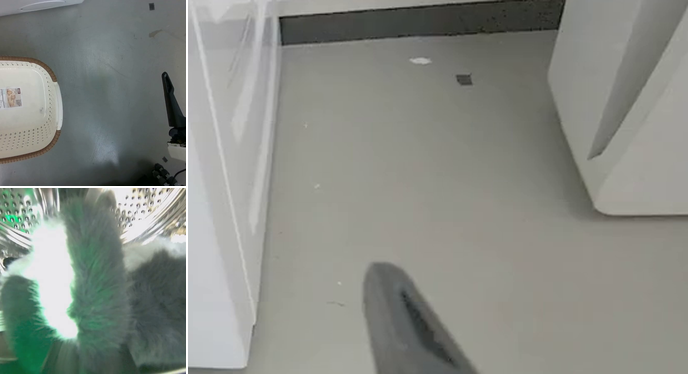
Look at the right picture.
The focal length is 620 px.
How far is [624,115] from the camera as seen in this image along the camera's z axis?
58.6 centimetres

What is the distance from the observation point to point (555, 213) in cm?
64.6

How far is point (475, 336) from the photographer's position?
0.534 m

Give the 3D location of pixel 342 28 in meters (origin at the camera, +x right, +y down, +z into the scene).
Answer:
(-0.125, -0.211, 0.838)

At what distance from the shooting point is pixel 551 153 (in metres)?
0.706

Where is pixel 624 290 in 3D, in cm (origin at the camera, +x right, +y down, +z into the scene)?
(15.0, 8.9, 58.7)

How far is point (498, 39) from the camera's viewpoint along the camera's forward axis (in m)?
0.856

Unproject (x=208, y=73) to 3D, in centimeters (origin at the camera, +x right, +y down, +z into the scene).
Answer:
(-11.8, -6.2, 31.4)

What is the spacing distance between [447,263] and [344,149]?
18.7 centimetres

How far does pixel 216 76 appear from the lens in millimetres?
336

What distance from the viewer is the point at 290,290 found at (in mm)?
544

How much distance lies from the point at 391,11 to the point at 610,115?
1.156 feet

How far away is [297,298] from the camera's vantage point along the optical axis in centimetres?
53.9

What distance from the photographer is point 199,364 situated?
0.440 m
